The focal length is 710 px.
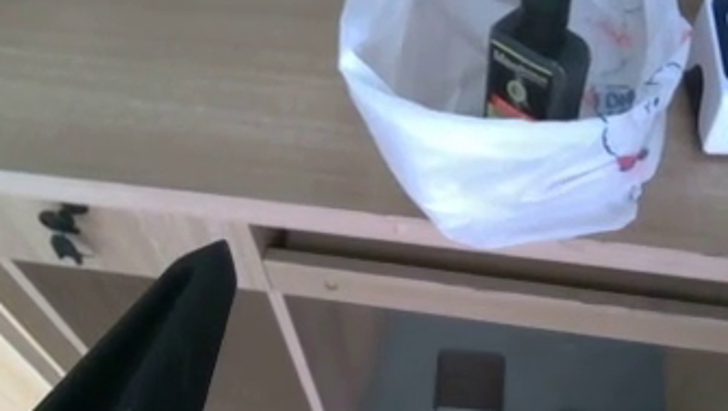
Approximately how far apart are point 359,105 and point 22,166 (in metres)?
0.268

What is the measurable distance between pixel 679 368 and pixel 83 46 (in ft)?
3.002

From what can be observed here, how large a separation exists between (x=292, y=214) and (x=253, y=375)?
615 mm

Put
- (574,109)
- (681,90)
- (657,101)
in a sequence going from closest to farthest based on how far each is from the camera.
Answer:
(657,101), (574,109), (681,90)

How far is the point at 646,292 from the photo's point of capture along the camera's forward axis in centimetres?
56.9

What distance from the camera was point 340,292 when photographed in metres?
0.627

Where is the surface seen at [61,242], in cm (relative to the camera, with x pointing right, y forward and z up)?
(-24.2, 60.6, -3.2)

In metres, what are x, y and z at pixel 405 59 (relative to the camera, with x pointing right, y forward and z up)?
(0.031, 0.554, 0.106)

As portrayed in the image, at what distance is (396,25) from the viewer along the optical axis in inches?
20.56

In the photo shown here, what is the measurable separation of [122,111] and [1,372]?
0.478 meters

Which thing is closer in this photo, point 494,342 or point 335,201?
point 335,201

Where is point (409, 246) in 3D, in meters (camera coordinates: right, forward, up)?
(0.038, 0.600, -0.036)

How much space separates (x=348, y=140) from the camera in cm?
55.6

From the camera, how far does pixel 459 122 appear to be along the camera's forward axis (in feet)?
1.331

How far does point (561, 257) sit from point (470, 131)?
0.142m

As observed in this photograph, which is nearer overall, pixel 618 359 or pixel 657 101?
pixel 657 101

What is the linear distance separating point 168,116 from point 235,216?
0.346 ft

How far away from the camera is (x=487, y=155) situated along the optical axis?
0.412 meters

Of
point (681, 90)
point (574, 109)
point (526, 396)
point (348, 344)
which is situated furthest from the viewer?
point (526, 396)

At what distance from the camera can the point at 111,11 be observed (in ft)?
2.222

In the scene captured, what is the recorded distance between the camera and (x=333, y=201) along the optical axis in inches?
20.33

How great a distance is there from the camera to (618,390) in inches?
44.71

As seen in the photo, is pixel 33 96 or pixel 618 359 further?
pixel 618 359
